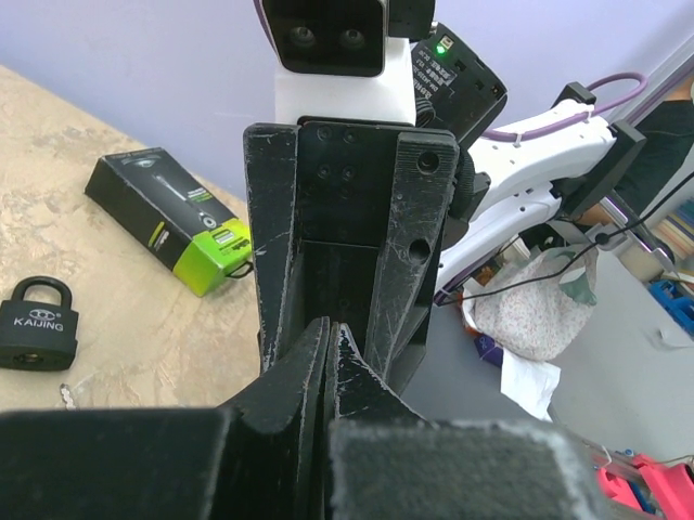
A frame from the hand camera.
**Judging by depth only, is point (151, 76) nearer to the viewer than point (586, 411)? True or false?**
True.

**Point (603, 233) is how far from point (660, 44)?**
Point (660, 44) and point (603, 233) are 30.9 centimetres apart.

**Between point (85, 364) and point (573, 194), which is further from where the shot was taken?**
Comparing point (85, 364) and point (573, 194), the more distant object is point (573, 194).

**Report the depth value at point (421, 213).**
Point (421, 213) has a depth from the camera of 15.8 centimetres.

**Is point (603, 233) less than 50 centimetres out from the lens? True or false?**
False.

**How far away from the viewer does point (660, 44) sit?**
In camera coordinates, point (660, 44) has a depth of 67.0 centimetres.

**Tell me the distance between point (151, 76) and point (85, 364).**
Point (85, 364) lies at a distance from point (151, 76) of about 44.7 centimetres.

